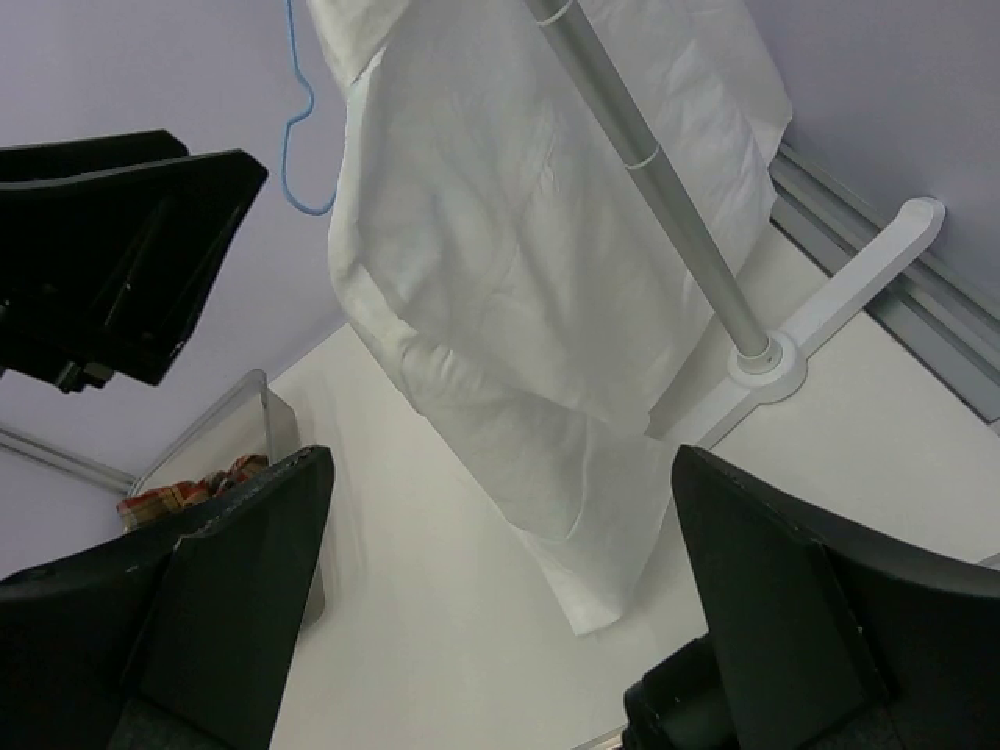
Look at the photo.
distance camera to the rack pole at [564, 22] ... 12in
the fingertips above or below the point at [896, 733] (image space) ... above
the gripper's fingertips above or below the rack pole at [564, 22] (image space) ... below
